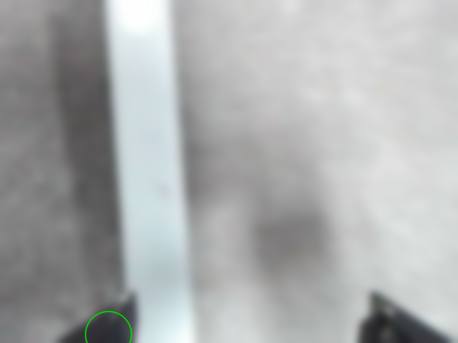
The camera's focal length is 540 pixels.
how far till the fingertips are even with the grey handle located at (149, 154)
0.048 meters
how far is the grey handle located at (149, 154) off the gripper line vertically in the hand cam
Up: 0.027 meters
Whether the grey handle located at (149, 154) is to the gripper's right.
No
